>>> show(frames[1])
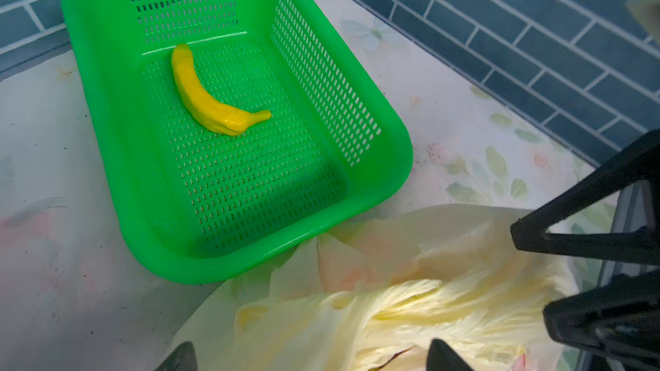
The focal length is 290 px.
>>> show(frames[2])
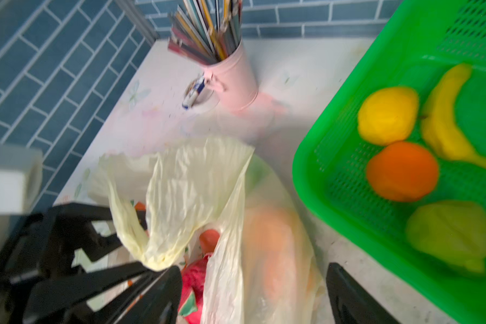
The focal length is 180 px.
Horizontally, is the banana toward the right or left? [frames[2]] right
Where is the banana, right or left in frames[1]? left
